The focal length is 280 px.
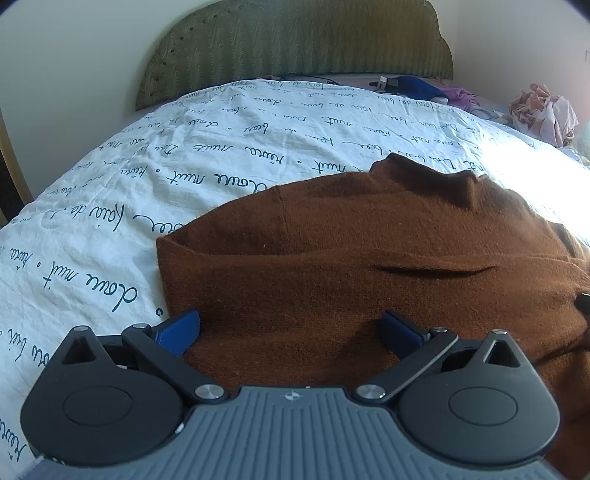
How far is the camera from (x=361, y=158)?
0.979 feet

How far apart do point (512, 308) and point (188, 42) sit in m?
0.952

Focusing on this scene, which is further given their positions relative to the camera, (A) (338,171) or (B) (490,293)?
(A) (338,171)

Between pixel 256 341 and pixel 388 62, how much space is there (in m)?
1.523

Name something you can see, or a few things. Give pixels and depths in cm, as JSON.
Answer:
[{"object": "brown sweater", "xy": [369, 259], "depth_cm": 16.8}, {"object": "headboard", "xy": [295, 41], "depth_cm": 82.3}, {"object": "bed", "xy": [221, 148], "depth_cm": 28.2}]

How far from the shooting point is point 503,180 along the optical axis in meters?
0.301

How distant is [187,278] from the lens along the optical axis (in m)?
0.153

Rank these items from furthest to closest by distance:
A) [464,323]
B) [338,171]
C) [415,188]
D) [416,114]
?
[416,114] > [338,171] > [415,188] > [464,323]

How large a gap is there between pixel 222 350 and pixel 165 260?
6.9cm

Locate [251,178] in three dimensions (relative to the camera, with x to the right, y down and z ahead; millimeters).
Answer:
(-35, -62, 242)

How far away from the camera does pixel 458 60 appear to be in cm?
145.9

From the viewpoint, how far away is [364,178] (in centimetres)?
24.4

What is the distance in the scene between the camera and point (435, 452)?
0.038 metres

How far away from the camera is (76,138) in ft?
2.031

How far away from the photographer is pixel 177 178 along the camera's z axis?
23.5 cm

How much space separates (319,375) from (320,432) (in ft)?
0.266

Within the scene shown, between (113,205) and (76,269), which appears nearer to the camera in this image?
(76,269)

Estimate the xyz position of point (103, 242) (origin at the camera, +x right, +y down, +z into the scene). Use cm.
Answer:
(-14.7, -0.4, 18.0)
